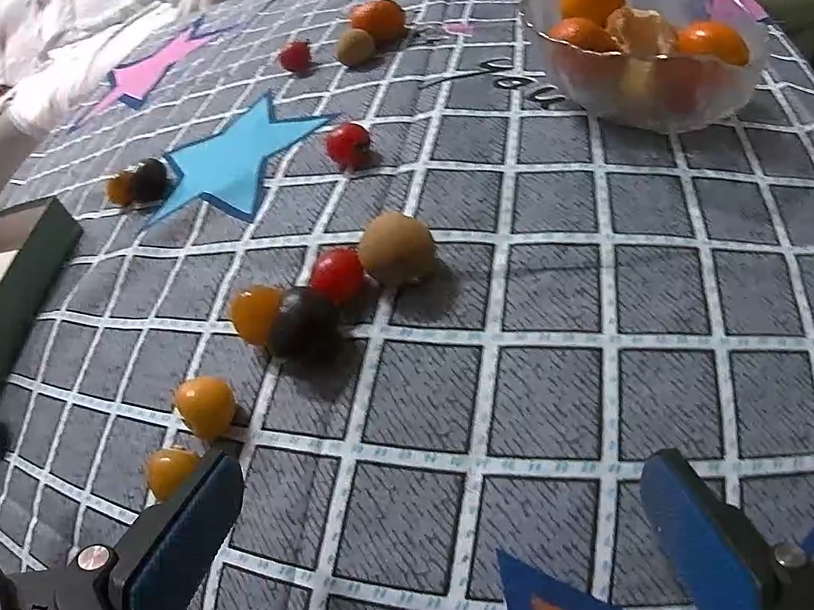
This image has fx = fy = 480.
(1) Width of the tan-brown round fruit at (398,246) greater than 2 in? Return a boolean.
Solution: false
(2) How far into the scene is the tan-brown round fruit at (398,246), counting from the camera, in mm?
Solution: 161 mm
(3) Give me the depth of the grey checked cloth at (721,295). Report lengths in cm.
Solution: 14.9 cm
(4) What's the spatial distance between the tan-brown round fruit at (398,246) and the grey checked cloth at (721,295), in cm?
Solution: 11.6 cm
